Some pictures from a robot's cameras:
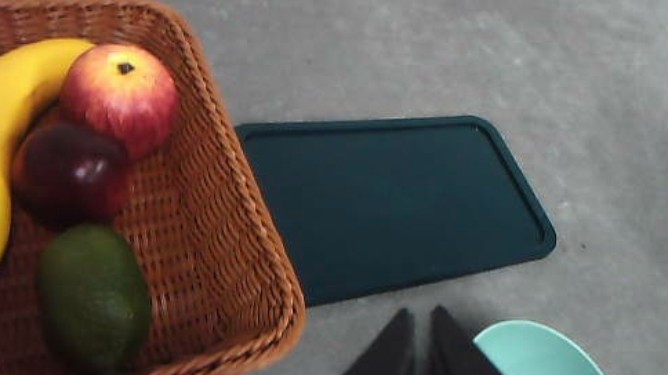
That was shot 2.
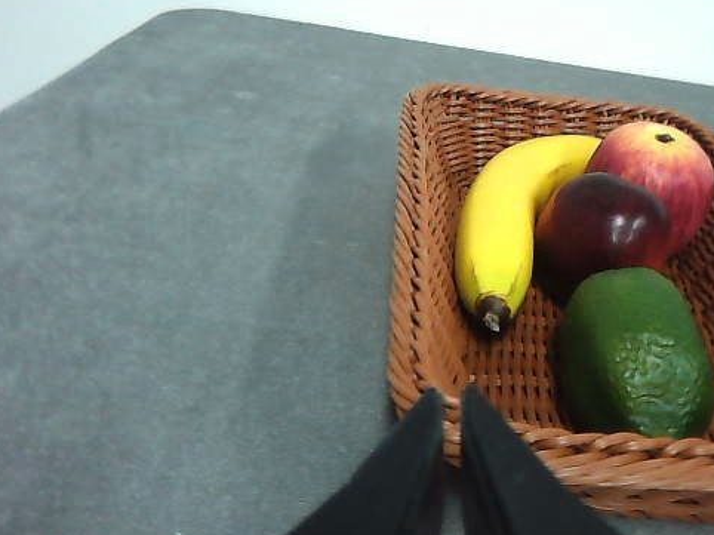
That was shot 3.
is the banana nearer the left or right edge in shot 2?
left

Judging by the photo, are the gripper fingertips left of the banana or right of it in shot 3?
left

